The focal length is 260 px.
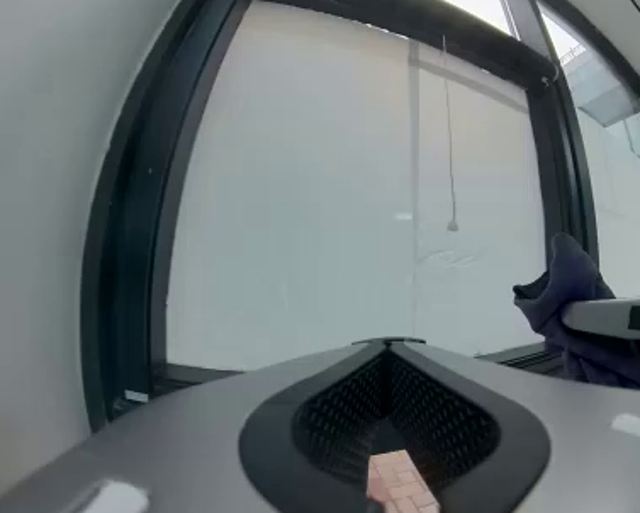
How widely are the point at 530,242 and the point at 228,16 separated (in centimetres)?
82.2

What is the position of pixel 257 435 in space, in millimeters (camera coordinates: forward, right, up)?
(59, -17, -44)

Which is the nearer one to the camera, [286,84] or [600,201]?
[286,84]

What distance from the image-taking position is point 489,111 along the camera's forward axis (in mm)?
495

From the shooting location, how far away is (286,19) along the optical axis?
43.1 cm

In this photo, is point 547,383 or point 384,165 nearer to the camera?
point 547,383

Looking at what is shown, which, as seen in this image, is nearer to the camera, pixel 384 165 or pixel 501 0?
pixel 384 165

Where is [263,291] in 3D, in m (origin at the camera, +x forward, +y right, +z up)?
(0.417, -0.089, -0.055)

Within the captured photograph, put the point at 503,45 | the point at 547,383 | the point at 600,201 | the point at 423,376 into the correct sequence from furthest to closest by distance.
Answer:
the point at 600,201 → the point at 503,45 → the point at 423,376 → the point at 547,383

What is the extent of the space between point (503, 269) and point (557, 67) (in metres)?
0.683

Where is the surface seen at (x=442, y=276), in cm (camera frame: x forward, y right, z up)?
(45.8, 23.2, -4.2)

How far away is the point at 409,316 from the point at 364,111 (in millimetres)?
406

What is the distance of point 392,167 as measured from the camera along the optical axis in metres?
0.453

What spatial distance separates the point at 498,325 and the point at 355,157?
0.470 metres

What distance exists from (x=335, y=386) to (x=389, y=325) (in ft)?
1.265

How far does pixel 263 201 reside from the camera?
42.2 centimetres

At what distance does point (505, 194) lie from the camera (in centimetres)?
48.9

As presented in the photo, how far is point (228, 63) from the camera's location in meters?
0.416

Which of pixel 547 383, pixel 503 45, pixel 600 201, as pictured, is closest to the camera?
pixel 547 383

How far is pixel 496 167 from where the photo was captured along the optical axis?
19.25 inches

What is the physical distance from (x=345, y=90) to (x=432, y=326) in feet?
1.624

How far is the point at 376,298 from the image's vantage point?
1.441 feet

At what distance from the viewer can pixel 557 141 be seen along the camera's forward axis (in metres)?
0.447
